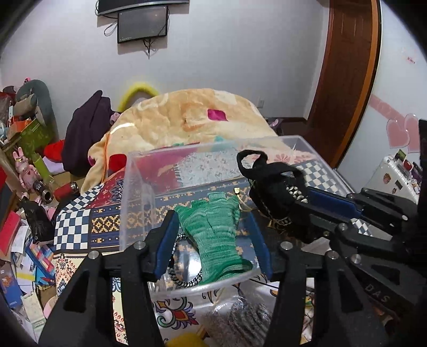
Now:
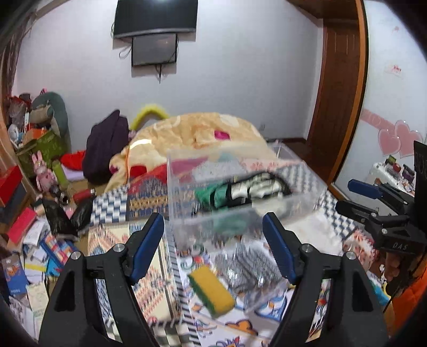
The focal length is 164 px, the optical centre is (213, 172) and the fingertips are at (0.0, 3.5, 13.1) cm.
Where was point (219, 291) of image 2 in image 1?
out of view
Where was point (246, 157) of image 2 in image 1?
[247, 144]
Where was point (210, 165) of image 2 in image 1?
[201, 156]
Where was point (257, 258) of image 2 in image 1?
[259, 321]
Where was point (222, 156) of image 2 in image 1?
[216, 144]
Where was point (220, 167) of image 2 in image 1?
[214, 158]
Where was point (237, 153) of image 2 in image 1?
[235, 138]
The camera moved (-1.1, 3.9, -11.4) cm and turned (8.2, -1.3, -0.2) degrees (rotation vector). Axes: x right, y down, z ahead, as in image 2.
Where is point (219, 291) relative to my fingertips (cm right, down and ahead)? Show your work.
Same point in image 1: out of view, so can't triangulate
Estimated depth ≈ 14.6 cm
Right of the camera ≈ 0.6 cm
Down from the camera ≈ 13.1 cm
From the fingertips = (right, down, depth) − fingertips = (0.6, 13.1, 14.6) − (0.0, 3.5, 13.1) = (0.6, 9.6, 1.5) cm
Would closing now pinch that exact spot? no
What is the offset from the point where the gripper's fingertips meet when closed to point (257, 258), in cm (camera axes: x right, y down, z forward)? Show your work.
Same point in image 1: (259, 321)
Lens distortion: too large to triangulate
Estimated depth ≈ 19.0 cm
Right of the camera ≈ 5.7 cm
Down from the camera ≈ 11.4 cm
From the fingertips = (right, down, depth) − fingertips = (5.7, 11.4, 19.0) − (0.0, 3.5, 13.1) = (5.7, 7.9, 5.9) cm
Would closing now pinch that exact spot? no
